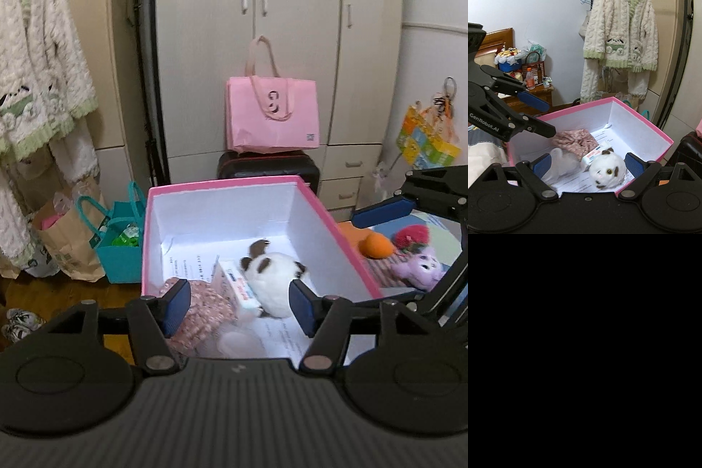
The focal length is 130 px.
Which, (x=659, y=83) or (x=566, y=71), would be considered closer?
(x=659, y=83)

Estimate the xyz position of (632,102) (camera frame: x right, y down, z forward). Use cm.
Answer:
(39.7, -12.4, 106.4)

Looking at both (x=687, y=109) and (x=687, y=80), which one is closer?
(x=687, y=80)

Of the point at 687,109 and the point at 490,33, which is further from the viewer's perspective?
the point at 490,33

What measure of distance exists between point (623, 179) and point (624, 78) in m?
1.137

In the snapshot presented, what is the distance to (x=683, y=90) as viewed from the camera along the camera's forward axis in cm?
70.6

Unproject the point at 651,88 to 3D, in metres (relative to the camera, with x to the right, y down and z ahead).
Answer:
(0.578, -0.260, 1.056)

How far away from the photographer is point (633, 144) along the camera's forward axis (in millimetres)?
340

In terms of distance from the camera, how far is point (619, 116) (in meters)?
0.365

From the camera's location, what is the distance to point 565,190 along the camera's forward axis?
253 mm

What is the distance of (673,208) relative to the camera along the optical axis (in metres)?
0.036

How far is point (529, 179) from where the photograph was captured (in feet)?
0.217

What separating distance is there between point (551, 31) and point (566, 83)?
2.032 ft

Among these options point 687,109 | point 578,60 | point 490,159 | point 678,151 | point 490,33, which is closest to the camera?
point 490,159

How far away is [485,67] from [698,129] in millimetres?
898

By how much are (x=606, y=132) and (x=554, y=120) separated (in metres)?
0.177

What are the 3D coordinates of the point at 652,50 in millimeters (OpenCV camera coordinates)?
(476, -481, 787)

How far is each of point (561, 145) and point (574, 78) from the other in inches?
51.54

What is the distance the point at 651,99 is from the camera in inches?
42.64

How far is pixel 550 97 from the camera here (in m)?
1.087

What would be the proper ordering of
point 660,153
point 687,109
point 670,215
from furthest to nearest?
point 687,109, point 660,153, point 670,215

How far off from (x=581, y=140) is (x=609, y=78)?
1.245 metres

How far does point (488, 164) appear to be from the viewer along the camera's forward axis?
1.753 ft
